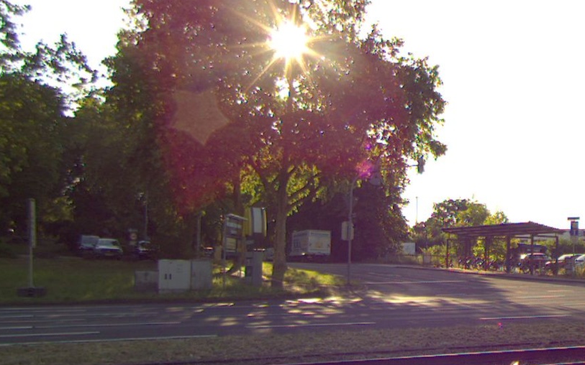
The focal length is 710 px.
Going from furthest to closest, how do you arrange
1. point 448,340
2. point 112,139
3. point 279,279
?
point 112,139
point 279,279
point 448,340

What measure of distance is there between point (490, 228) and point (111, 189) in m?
28.4

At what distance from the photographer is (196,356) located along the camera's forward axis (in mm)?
9946

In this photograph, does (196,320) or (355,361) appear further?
(196,320)

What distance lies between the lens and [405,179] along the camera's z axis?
48.3m

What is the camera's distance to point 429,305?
20.6 metres

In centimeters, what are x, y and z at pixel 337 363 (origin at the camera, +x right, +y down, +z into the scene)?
(61, 239, 972)

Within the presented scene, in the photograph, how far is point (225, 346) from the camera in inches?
414

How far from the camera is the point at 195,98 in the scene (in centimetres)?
3170

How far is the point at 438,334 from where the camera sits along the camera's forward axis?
38.1 feet

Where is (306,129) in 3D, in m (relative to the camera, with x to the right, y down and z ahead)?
(0.85, -2.68, 38.72)

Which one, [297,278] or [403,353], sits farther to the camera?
[297,278]

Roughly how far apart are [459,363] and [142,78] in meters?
32.0

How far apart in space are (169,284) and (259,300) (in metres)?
5.68

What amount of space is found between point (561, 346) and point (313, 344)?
407cm

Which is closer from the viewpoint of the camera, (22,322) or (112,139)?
(22,322)

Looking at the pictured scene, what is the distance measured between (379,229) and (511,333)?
64.0 m

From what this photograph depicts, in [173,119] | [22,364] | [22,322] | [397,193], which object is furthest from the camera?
[397,193]

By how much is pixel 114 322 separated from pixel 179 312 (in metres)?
3.24

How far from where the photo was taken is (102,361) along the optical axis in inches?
378

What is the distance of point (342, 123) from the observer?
140 ft

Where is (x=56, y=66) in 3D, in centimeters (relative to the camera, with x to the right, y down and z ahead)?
(-894, -427, 3112)

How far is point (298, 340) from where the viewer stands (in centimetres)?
1105
